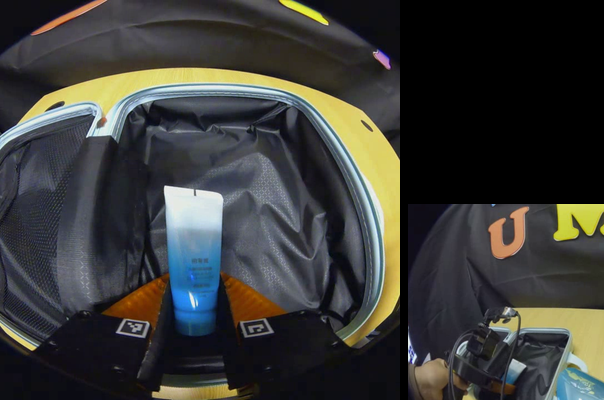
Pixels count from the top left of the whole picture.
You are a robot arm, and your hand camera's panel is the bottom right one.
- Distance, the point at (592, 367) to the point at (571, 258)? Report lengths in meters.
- 0.52 meters
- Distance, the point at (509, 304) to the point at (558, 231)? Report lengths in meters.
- 0.67 meters
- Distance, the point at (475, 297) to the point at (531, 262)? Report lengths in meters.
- 0.72 meters
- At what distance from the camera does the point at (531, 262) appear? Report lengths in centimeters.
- 80 centimeters
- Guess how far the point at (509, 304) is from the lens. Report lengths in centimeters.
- 112 centimeters
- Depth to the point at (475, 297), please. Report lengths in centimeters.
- 137 centimeters
